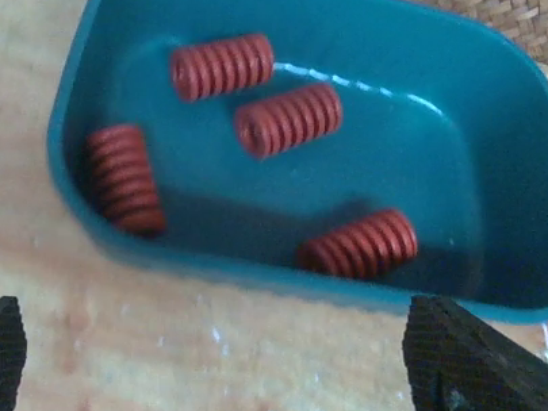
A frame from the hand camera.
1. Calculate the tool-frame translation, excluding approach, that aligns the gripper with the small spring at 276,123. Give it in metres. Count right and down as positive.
(0.032, 0.040)
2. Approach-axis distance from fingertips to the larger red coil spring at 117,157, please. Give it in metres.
0.143
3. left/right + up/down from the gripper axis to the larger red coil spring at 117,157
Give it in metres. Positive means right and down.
(-0.045, 0.042)
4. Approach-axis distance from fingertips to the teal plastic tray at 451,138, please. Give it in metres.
0.223
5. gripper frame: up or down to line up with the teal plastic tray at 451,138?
down
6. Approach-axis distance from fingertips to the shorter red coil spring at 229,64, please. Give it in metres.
0.202
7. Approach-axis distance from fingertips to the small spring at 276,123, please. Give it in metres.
0.178
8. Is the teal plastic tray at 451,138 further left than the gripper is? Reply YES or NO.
NO
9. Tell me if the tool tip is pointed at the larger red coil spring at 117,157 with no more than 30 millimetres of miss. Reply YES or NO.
NO
